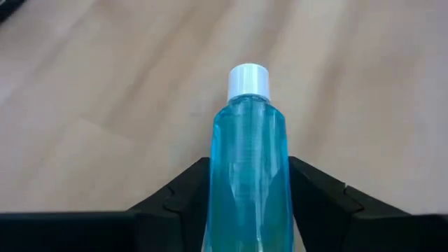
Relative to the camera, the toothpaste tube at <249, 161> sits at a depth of 3.6 inches.
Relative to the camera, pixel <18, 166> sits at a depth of 4.9 inches.
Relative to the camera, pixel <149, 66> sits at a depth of 6.0 inches.
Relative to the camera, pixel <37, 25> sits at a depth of 6.3 inches.
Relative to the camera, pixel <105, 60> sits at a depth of 6.0 inches.
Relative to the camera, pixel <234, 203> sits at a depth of 3.3 inches.
